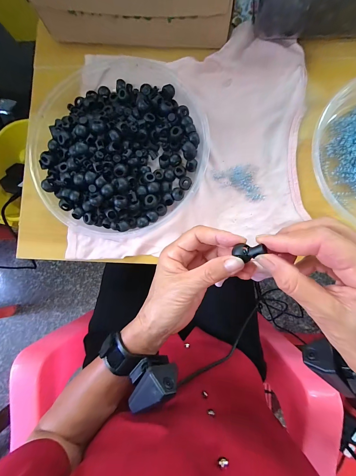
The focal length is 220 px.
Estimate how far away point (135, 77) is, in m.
0.272
